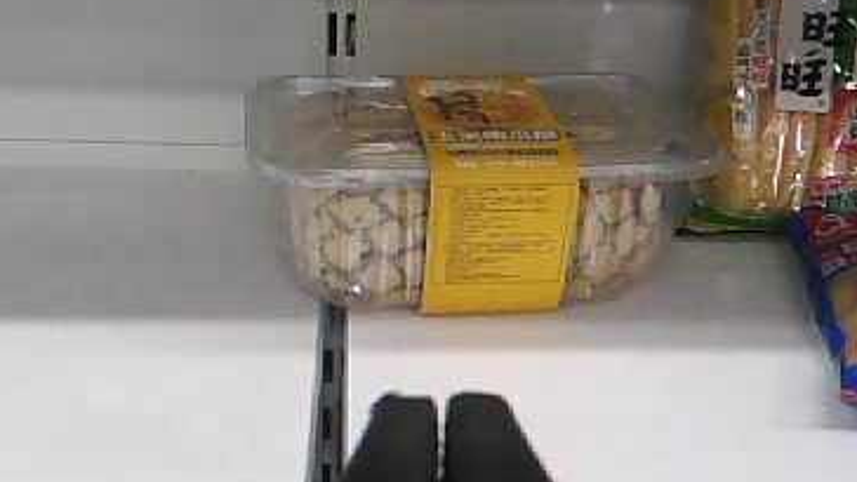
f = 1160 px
tool tip to the yellow label along axis	41.1 cm.
the yellow label left-right offset	3.4 cm to the right.
